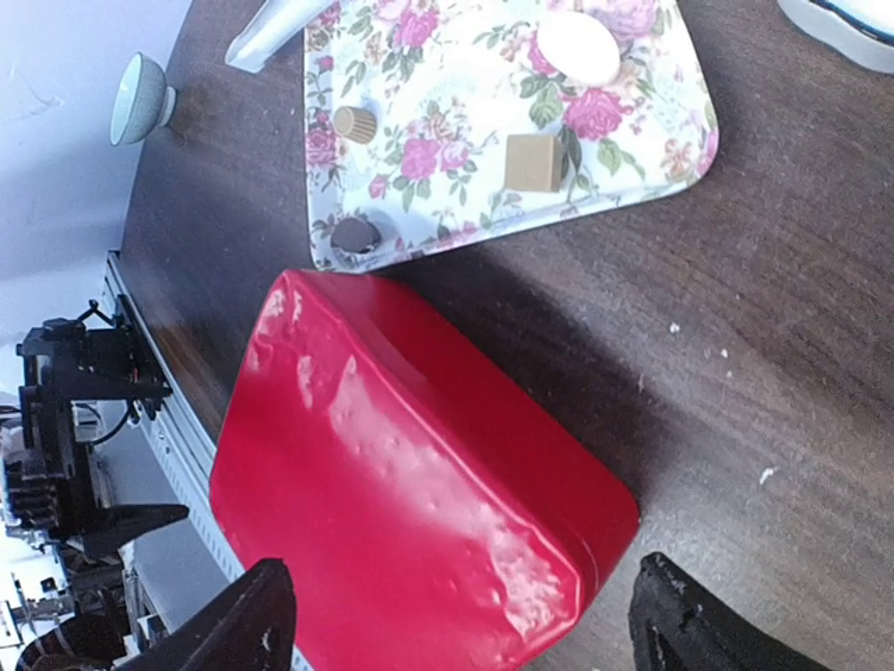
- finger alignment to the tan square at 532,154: right by 2.9 centimetres / up by 8.0 centimetres
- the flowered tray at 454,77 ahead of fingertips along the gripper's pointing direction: 18.3 centimetres
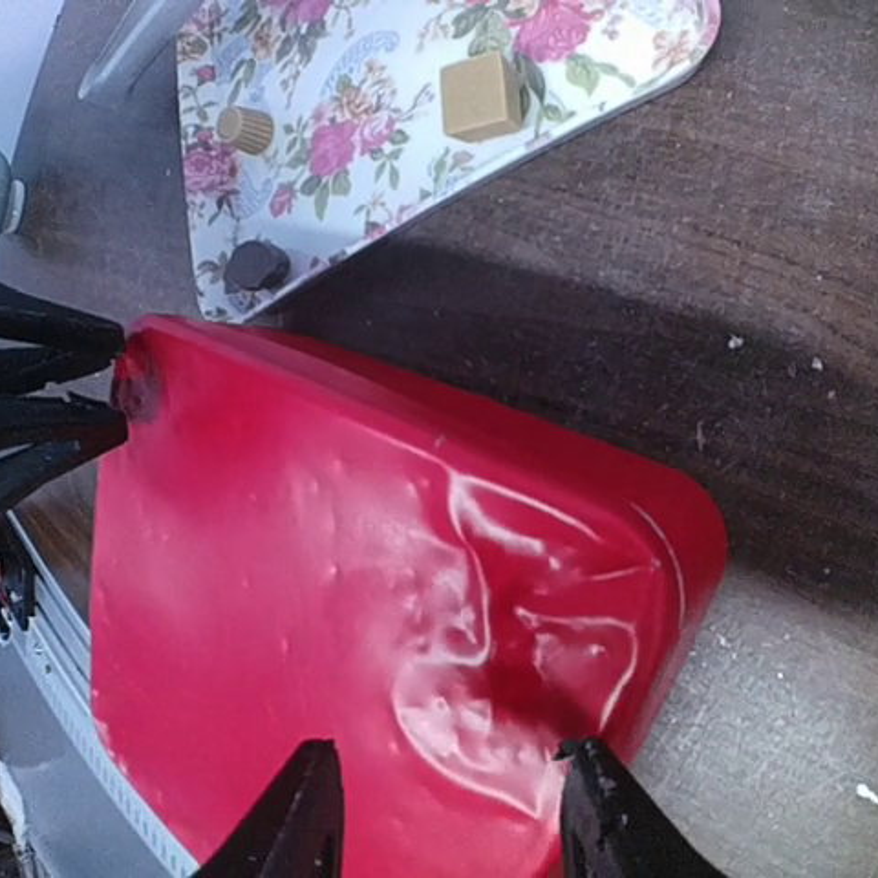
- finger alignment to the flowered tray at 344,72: left by 3.9 centimetres / up by 13.1 centimetres
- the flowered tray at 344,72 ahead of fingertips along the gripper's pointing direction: 18.3 centimetres
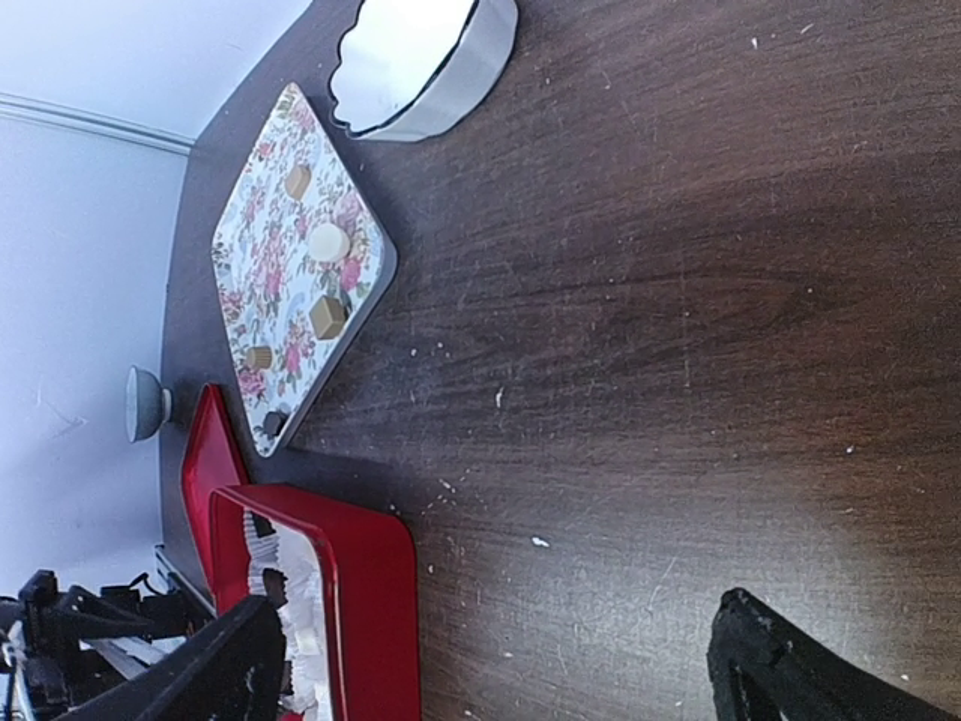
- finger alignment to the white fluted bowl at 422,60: left by 4.5 centimetres / up by 14.8 centimetres
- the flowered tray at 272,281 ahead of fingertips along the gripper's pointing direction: 33.9 centimetres
